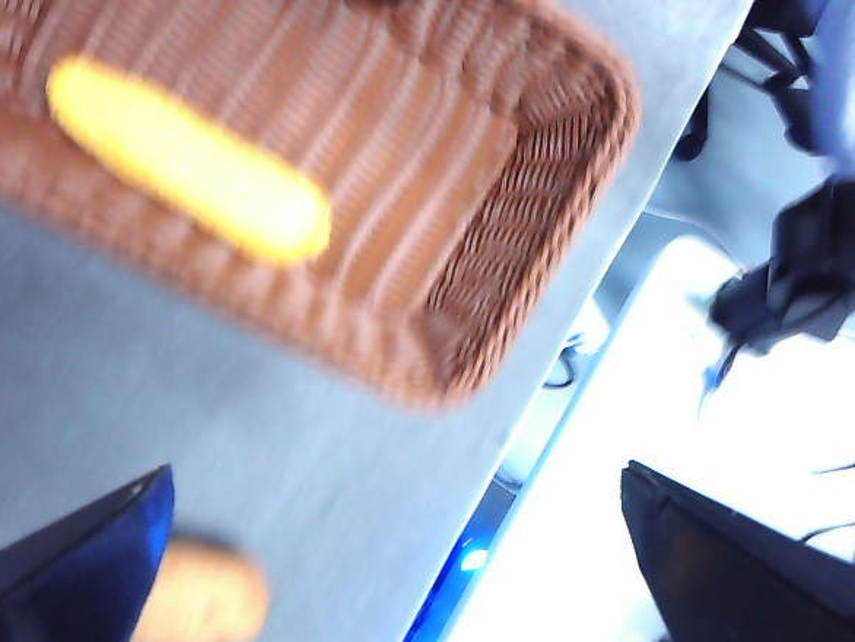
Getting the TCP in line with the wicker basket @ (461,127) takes 4.0 centimeters right and 5.7 centimeters up.
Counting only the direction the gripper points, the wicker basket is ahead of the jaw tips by 33.6 centimeters.
